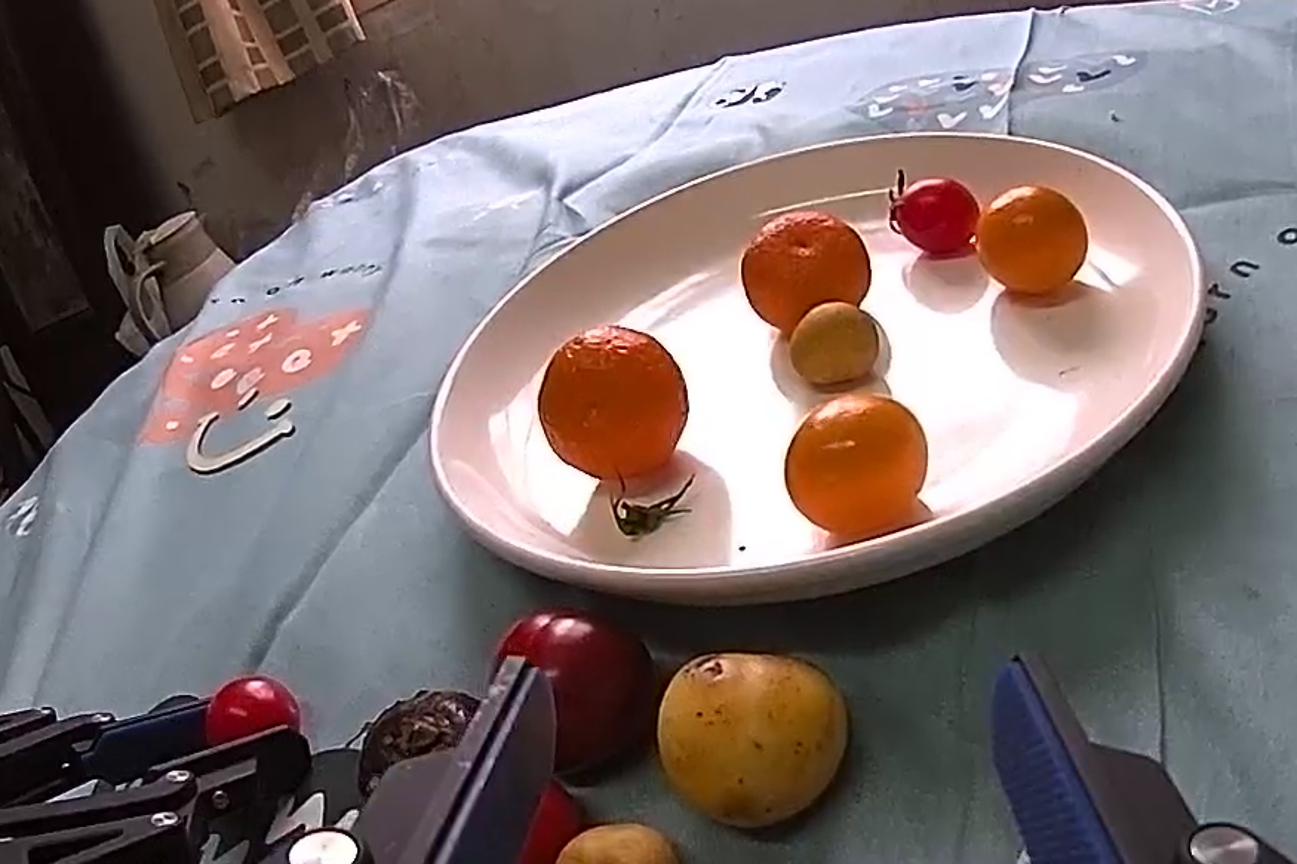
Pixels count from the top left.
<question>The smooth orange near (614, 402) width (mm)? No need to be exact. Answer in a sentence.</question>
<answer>A grasp on the smooth orange near (614, 402) requires a jaw opening of about 45 millimetres.</answer>
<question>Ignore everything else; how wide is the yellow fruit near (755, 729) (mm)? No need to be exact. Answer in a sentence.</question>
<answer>For the yellow fruit near (755, 729), the width is 38 millimetres.</answer>
